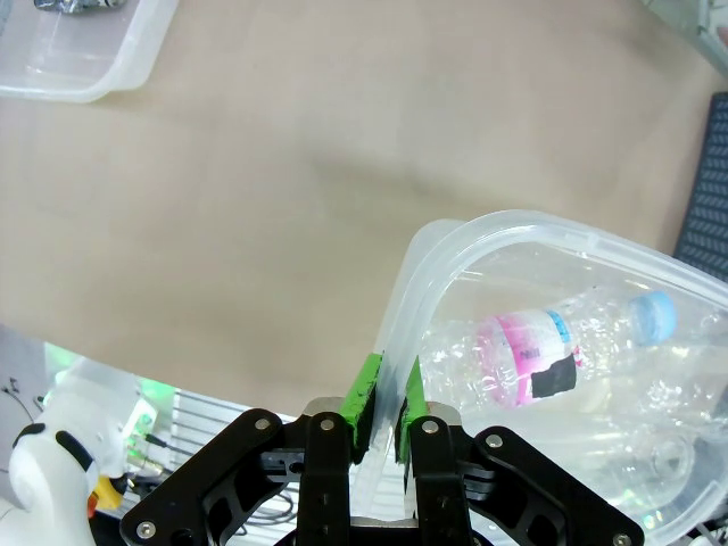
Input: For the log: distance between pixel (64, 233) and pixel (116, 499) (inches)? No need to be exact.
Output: 21 in.
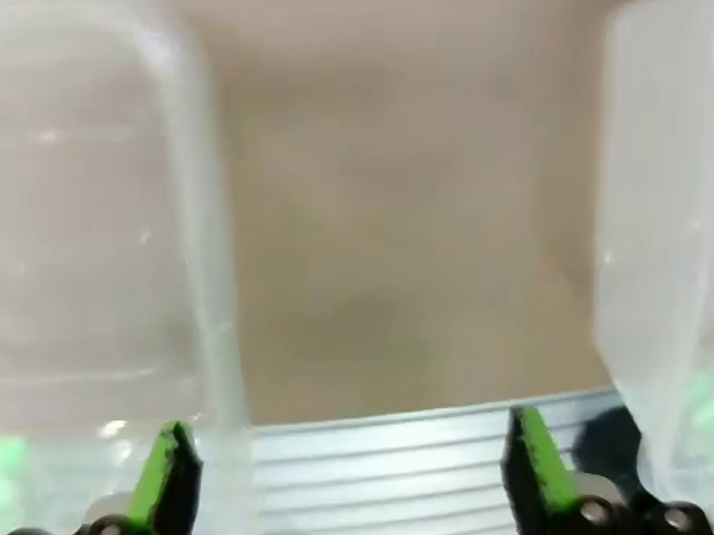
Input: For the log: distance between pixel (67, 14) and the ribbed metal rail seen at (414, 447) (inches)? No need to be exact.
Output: 16 in.
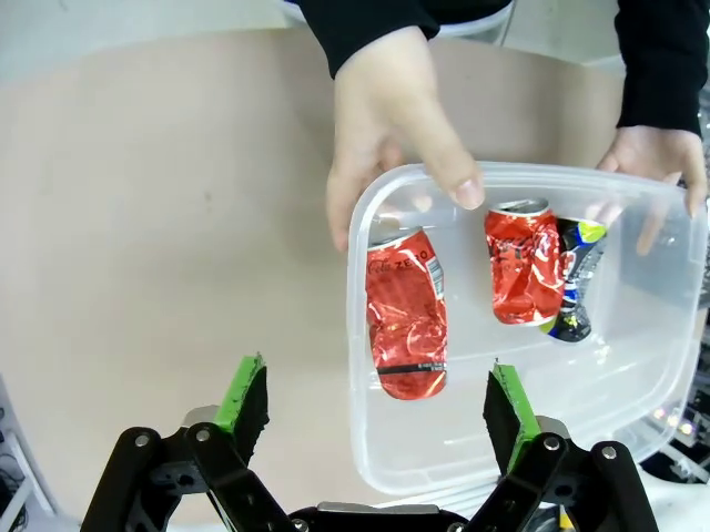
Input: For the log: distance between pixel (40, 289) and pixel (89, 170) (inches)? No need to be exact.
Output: 6 in.
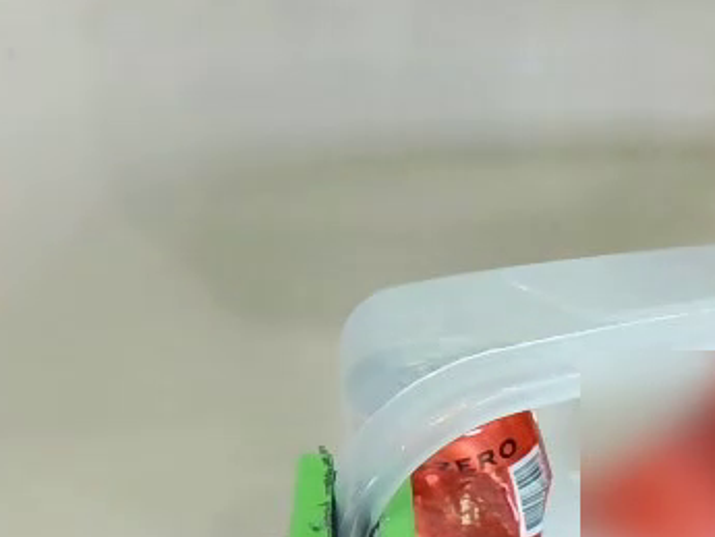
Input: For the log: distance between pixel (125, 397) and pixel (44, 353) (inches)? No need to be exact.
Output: 2 in.
